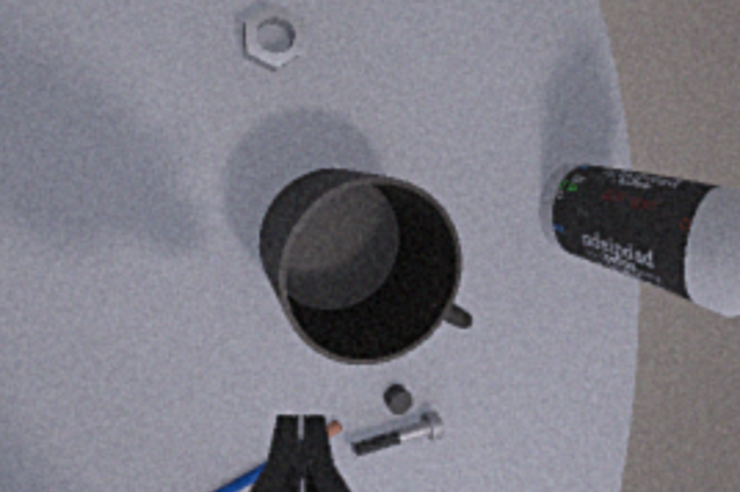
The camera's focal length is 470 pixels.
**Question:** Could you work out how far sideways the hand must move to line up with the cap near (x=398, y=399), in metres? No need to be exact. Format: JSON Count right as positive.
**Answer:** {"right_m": 0.07}

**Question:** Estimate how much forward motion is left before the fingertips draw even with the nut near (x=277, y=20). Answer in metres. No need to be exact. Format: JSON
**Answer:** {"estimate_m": 0.13}

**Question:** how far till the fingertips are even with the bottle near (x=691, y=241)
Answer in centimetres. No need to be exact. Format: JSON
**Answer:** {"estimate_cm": 5}

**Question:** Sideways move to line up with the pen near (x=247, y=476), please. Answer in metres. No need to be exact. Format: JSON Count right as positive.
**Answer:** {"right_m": -0.04}

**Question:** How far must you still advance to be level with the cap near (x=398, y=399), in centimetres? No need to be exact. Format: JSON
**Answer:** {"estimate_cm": 14}

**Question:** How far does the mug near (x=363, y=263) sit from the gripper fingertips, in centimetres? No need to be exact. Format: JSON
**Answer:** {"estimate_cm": 15}

